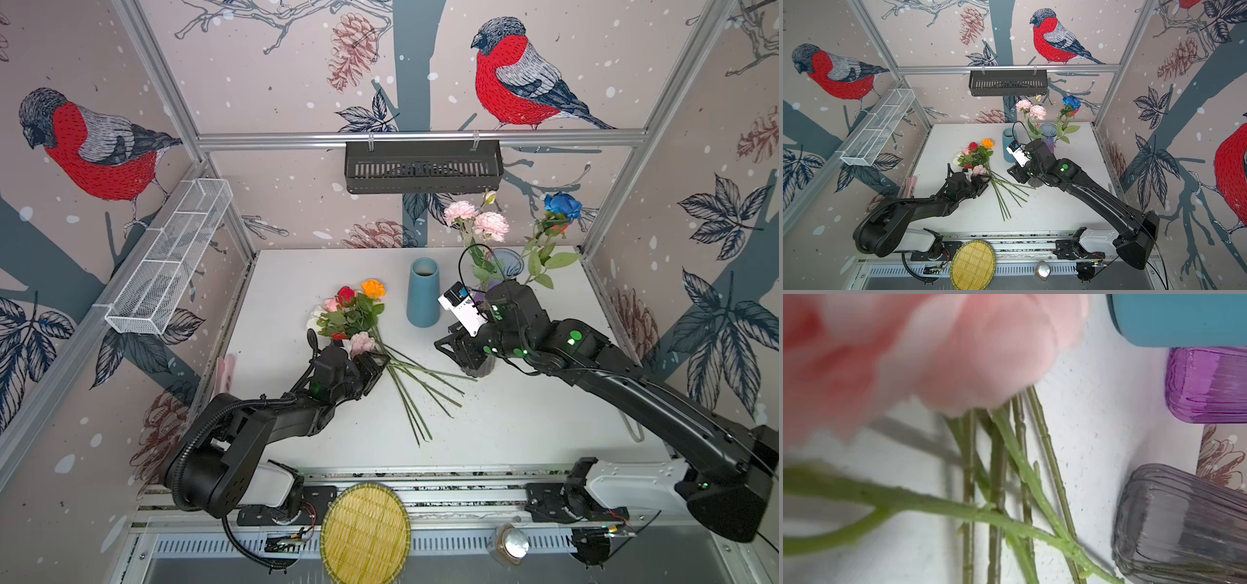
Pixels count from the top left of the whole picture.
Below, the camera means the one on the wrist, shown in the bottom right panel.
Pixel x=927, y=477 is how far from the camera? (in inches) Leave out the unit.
5.0

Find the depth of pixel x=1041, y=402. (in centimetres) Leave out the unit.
17.4

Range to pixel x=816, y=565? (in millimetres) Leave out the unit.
102

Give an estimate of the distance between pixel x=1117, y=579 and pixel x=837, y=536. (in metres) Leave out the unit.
0.272

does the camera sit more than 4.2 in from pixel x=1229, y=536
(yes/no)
Yes.

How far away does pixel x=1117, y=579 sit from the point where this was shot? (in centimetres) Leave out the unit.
31.6

